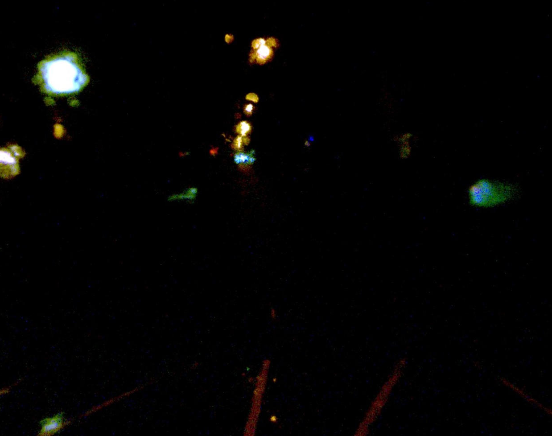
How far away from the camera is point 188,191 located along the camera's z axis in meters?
13.1

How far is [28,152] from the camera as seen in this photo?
9.66 metres

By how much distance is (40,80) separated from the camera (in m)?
9.64

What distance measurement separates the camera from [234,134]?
56488 millimetres

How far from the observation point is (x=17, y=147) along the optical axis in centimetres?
928

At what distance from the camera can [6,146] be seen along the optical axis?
9106 mm

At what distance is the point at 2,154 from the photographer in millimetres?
9082
